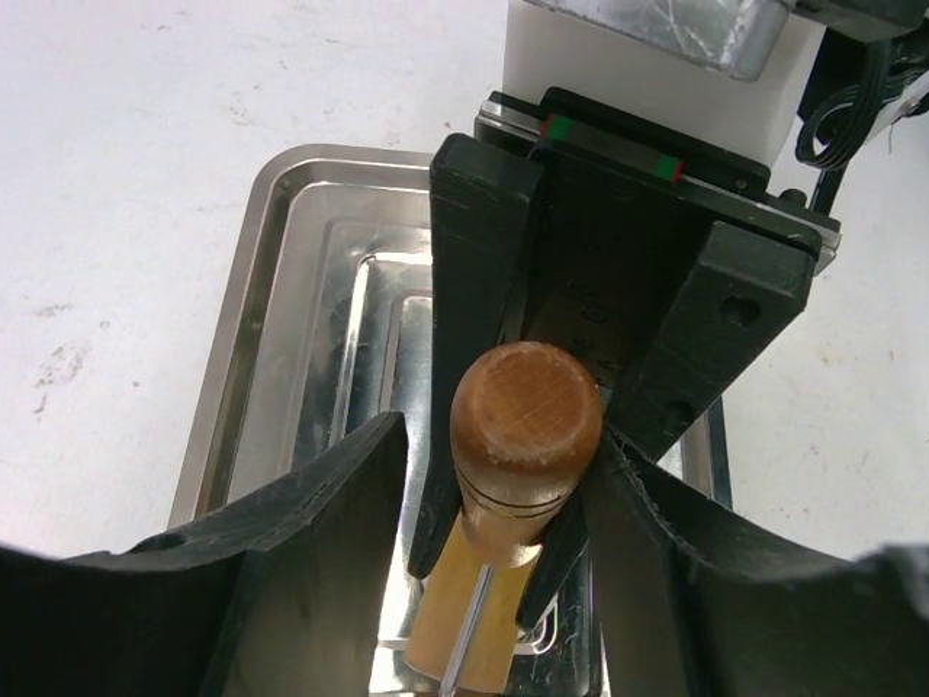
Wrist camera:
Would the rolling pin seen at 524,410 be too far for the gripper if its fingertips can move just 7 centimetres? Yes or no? no
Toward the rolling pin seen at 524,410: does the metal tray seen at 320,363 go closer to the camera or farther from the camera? closer
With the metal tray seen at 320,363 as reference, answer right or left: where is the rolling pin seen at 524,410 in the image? right
